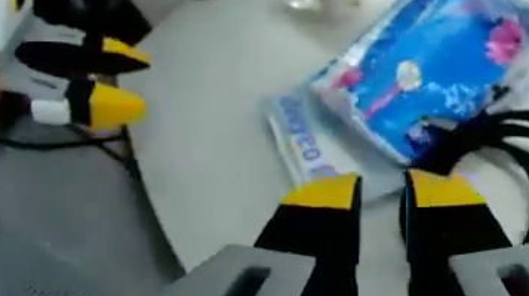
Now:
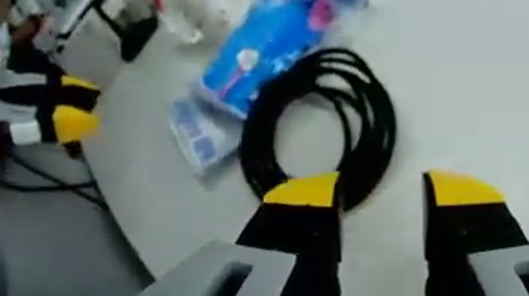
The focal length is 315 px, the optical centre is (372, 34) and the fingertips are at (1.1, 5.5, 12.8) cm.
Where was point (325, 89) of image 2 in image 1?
[517, 151]
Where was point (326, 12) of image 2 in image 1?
[514, 45]
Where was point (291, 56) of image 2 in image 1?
[468, 91]
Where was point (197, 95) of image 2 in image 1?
[316, 95]
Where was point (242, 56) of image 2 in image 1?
[401, 70]
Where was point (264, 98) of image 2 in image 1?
[441, 147]
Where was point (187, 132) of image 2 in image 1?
[300, 149]
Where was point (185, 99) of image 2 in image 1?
[296, 95]
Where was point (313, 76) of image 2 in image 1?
[506, 132]
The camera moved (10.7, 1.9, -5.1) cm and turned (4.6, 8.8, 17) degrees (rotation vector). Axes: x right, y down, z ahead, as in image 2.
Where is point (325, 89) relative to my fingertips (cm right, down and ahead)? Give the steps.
In image 1: (517, 151)
Lens distortion: too large to triangulate
Depth ≈ 21.5 cm
Right of the camera = (x - centre x) · depth / focal length = (325 - 372) · 21.5 / 315 = -3.2 cm
Down from the camera = (y - centre y) · depth / focal length = (89 - 34) · 21.5 / 315 = 3.8 cm
Offset = (right, down, depth) - fingertips = (-3.2, 3.8, 21.5) - (1.1, 5.5, 12.8) = (-4.3, -1.7, 8.7) cm
Would closing now pinch that exact spot? no
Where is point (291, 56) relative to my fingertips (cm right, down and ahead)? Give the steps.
In image 1: (468, 91)
Lens distortion: small
Without the rotation = (468, 91) rotated by (-4.6, -8.8, -17) degrees = (434, 91)
Parallax in x = 434 - 291 = 143 px
Pixels from centre = 434 - 372 = 62 px
Depth = (focal length · move right - pixels from centre · move ahead) / parallax = (315 · 10.7 - 62 · (-5.1)) / 143 = (3370.5 - (-316.2)) / 143 = 3686.7 / 143 = 25.8 cm
Right of the camera ≈ -6.8 cm
Down from the camera ≈ 1.9 cm
Offset = (right, down, depth) - fingertips = (-6.8, 1.9, 25.8) - (1.1, 5.5, 12.8) = (-7.9, -3.6, 13.0) cm
Would closing now pinch that exact spot? no
